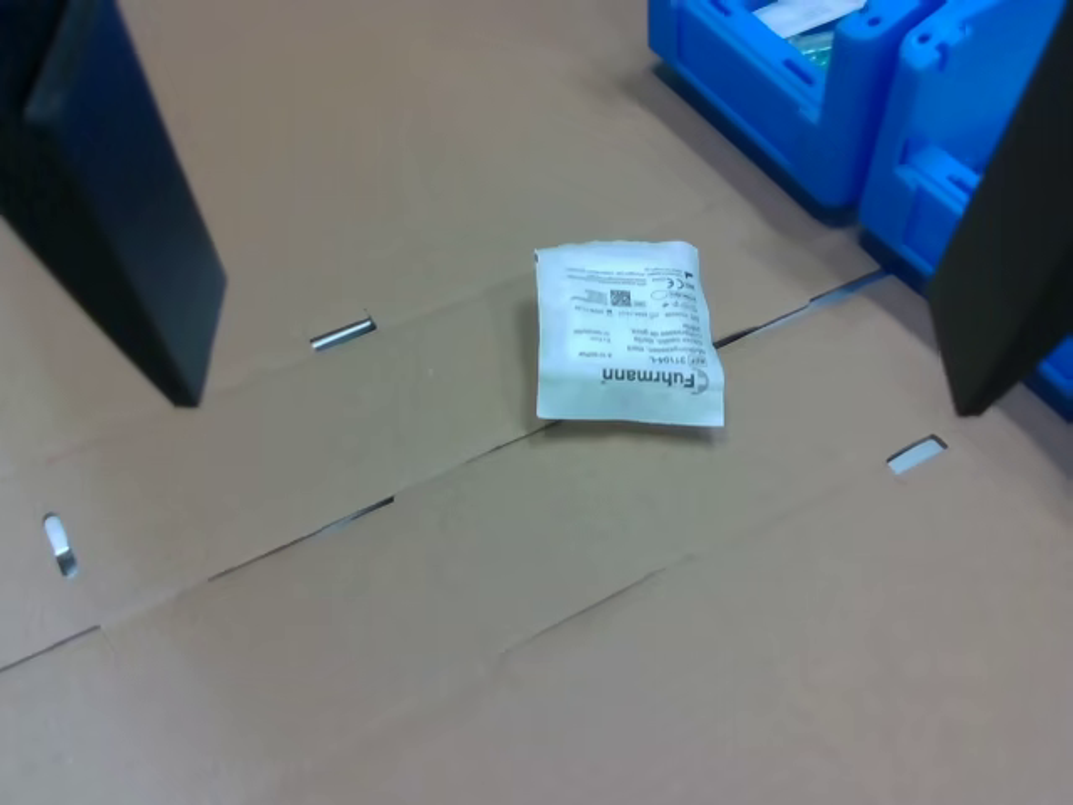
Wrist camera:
the cotton packet at pixel (626, 334) est. width - 2.7 inches.
the cotton packet at pixel (626, 334) camera distance - 15.8 inches.
